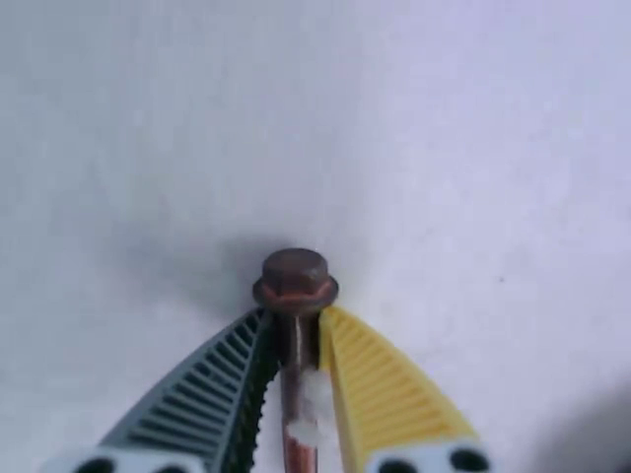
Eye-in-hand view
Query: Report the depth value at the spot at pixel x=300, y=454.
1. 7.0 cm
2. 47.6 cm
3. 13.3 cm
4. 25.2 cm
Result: 3.
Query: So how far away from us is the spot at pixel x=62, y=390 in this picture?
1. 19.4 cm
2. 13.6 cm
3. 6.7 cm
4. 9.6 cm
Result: 2.
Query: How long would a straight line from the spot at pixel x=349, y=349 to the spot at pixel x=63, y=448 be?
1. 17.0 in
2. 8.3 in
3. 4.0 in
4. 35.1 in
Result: 3.
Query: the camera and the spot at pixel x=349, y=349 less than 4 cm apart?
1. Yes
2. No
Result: 2.
